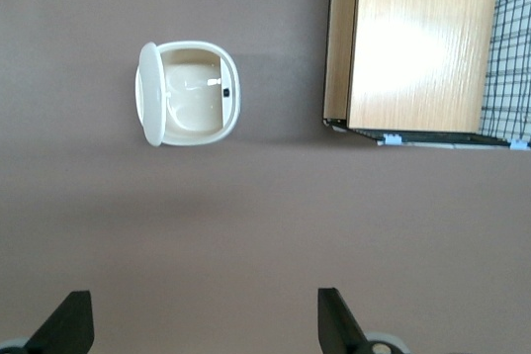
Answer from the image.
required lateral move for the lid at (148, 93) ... left
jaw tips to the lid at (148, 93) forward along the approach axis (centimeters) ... 33
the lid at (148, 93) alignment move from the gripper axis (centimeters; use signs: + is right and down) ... (-10, -9)
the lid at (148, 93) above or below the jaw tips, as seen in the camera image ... above
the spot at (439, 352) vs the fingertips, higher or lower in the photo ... lower
